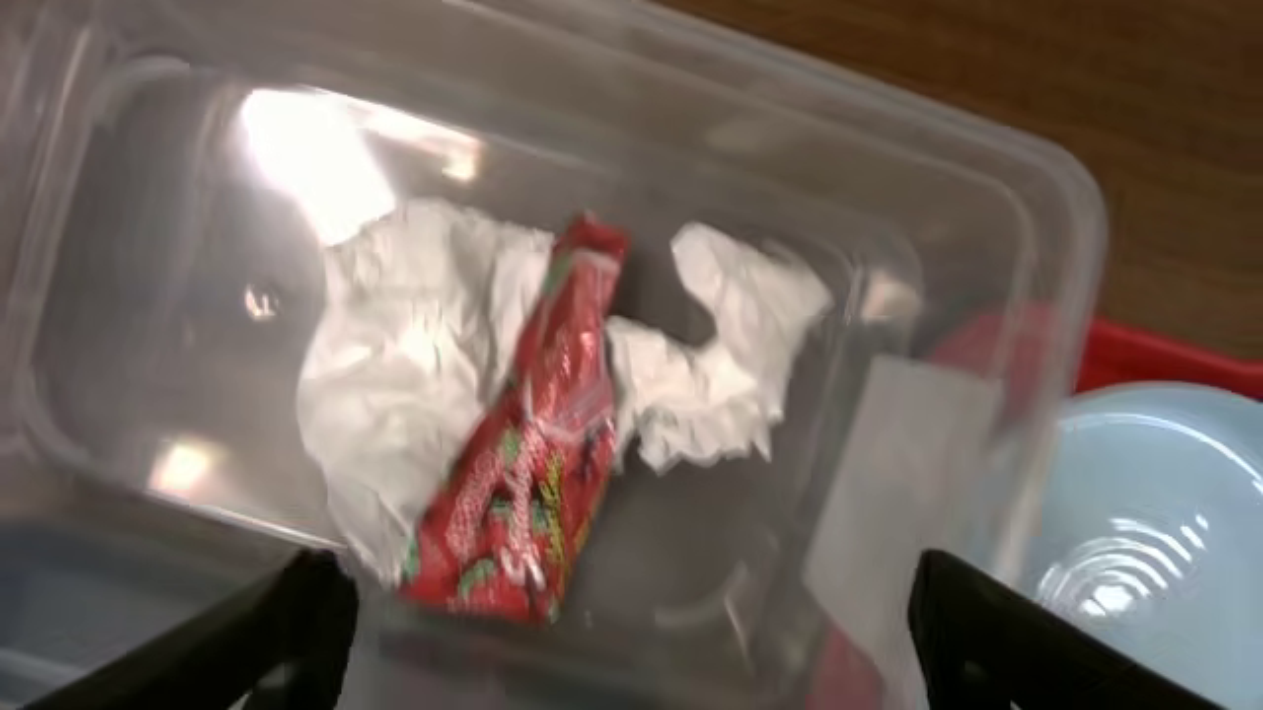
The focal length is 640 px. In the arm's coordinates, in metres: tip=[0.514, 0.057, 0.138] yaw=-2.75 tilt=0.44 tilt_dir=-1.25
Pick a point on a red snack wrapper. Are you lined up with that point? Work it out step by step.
Red snack wrapper: pixel (502, 529)
Going straight down, the gripper lands at: (618, 453)
Offset right in the image ≈ -0.039 m
Offset up in the image ≈ -0.026 m
Image right, in the arm's axes = (cos(yaw), sin(yaw)) = (cos(-2.75), sin(-2.75)) = (-0.924, -0.382)
Image up, in the arm's axes = (-sin(yaw), cos(yaw)) = (0.382, -0.924)
Move = offset right × image right + offset up × image up = -0.039 × (-0.924, -0.382) + (-0.026) × (0.382, -0.924) = (0.026, 0.039) m
Goal = tip + move = (0.514, 0.057) + (0.026, 0.039) = (0.540, 0.096) m
Length of the move = √(0.026² + 0.039²) = 0.047 m
Lined up (within 0.02 m)? 0.047 ≥ 0.02, so no
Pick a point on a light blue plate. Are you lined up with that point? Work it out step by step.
Light blue plate: pixel (1147, 549)
Going straight down, the gripper lands at: (618, 453)
Offset right in the image ≈ 0.206 m
Offset up in the image ≈ -0.042 m
Image right, in the arm's axes = (cos(yaw), sin(yaw)) = (cos(-2.75), sin(-2.75)) = (-0.924, -0.382)
Image up, in the arm's axes = (-sin(yaw), cos(yaw)) = (0.382, -0.924)
Move = offset right × image right + offset up × image up = 0.206 × (-0.924, -0.382) + (-0.042) × (0.382, -0.924) = (-0.206, -0.040) m
Goal = tip + move = (0.514, 0.057) + (-0.206, -0.040) = (0.308, 0.017) m
Length of the move = √((-0.206)² + (-0.040)²) = 0.210 m
Lined up (within 0.02 m)? 0.210 ≥ 0.02, so no
